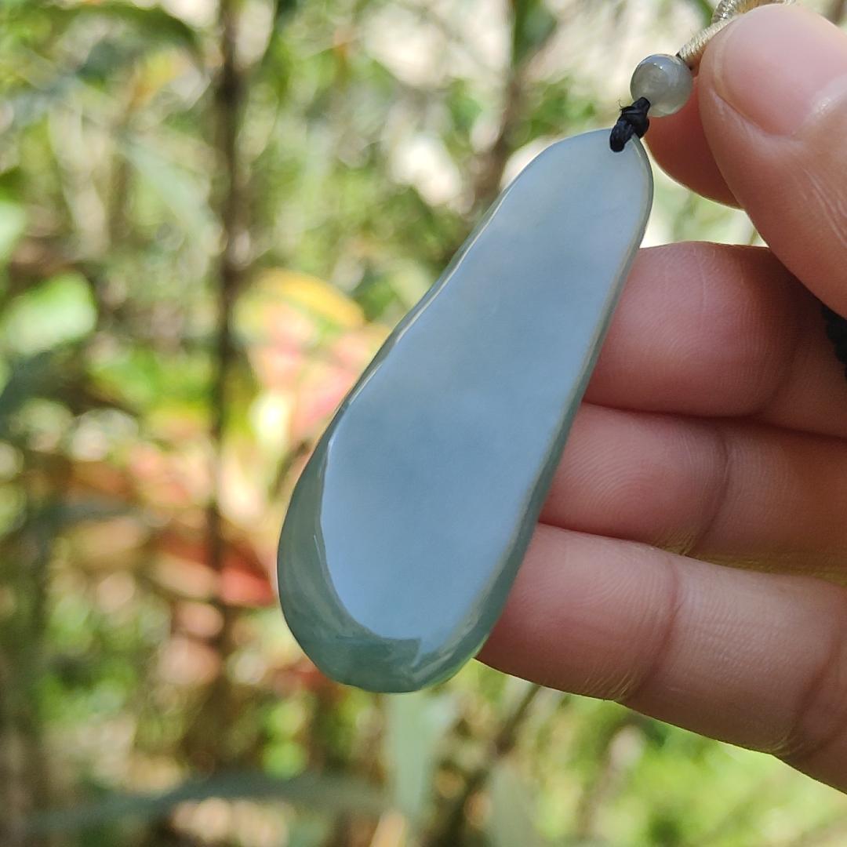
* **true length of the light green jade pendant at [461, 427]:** 0.058 meters
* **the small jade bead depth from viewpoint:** 0.130 meters
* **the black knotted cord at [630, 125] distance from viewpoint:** 0.134 meters
